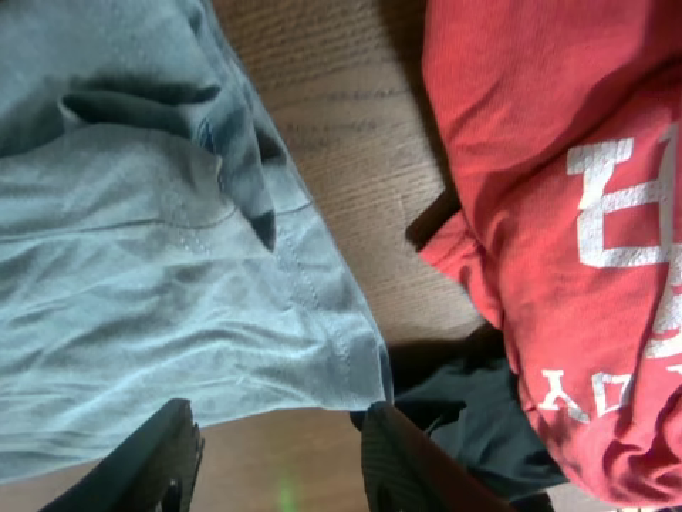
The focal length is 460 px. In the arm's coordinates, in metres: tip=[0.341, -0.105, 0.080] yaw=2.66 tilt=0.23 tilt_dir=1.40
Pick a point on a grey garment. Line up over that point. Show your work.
Grey garment: pixel (40, 120)
Going straight down, the gripper lands at: (263, 235)
Error right in the image ~ -0.065 m
Error up in the image ~ 0.035 m
Image right, in the arm's axes = (cos(yaw), sin(yaw)) = (cos(2.66), sin(2.66)) = (-0.886, 0.463)
Image up, in the arm's axes = (-sin(yaw), cos(yaw)) = (-0.463, -0.886)
Move = error right * image right + error up * image up = -0.065 * (-0.886, 0.463) + 0.035 * (-0.463, -0.886) = (0.041, -0.061) m
Target = tip + move = (0.341, -0.105) + (0.041, -0.061) = (0.382, -0.166) m
Length of the move = sqrt(0.041**2 + (-0.061)**2) = 0.073 m
Lined up already (within 0.02 m)? 0.073 >= 0.02, so no
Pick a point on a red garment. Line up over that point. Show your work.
Red garment: pixel (583, 87)
Going straight down, the gripper lands at: (263, 235)
Error right in the image ~ 0.084 m
Error up in the image ~ 0.048 m
Image right, in the arm's axes = (cos(yaw), sin(yaw)) = (cos(2.66), sin(2.66)) = (-0.886, 0.463)
Image up, in the arm's axes = (-sin(yaw), cos(yaw)) = (-0.463, -0.886)
Move = error right * image right + error up * image up = 0.084 * (-0.886, 0.463) + 0.048 * (-0.463, -0.886) = (-0.097, -0.004) m
Target = tip + move = (0.341, -0.105) + (-0.097, -0.004) = (0.244, -0.109) m
Length of the move = sqrt((-0.097)**2 + (-0.004)**2) = 0.097 m
Lined up already (within 0.02 m)? 0.097 >= 0.02, so no
